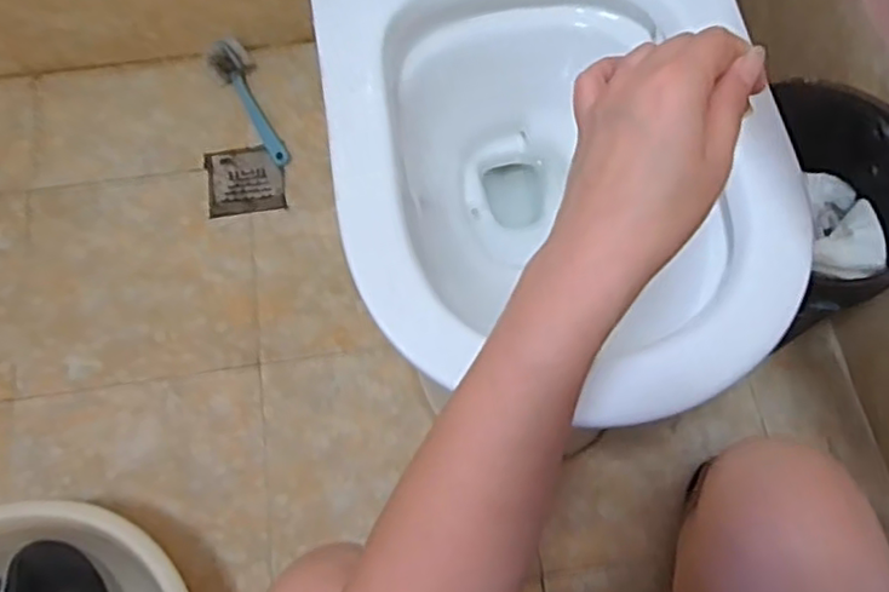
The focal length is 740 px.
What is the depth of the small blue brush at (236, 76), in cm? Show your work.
Edge pixels: (216, 42), (290, 159)
Actual size across the view ≈ 19.6 cm
Apparent size = √((290 − 216)² + (159 − 42)²) = 138 px
Distance = focal length × actual size ÷ apparent size = 740 × 19.6 ÷ 138 = 105.1 cm
